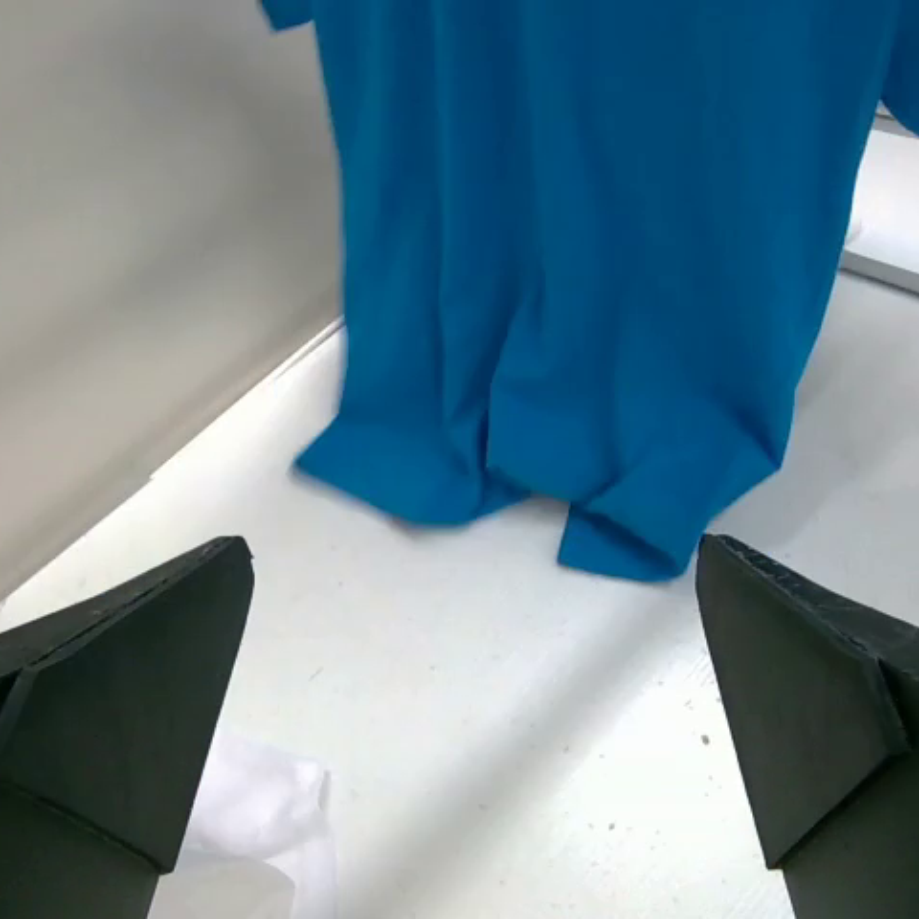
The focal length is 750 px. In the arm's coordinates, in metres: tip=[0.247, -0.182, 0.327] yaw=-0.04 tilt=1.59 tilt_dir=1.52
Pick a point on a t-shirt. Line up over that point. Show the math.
T-shirt: at (600, 190)
Going straight down, the gripper lands at: (637, 884)
Error right in the image ≈ 0.040 m, ignoring height (the point only appears left of the landing spot because of the viewpoint)
Error up in the image ≈ 0.279 m
Image right, in the arm's axes = (cos(yaw), sin(yaw)) = (cos(-0.04), sin(-0.04)) = (0.999, -0.040)
Image up, in the arm's axes = (-sin(yaw), cos(yaw)) = (0.040, 0.999)
Move = error right · image right + error up · image up = 0.040 · (0.999, -0.040) + 0.279 · (0.040, 0.999) = (0.051, 0.277) m
Target = tip + move = (0.247, -0.182) + (0.051, 0.277) = (0.298, 0.095) m
Distance to move = √(0.051² + 0.277²) = 0.282 m
Lined up to begin with (within 0.02 m)? 0.282 ≥ 0.02, so no
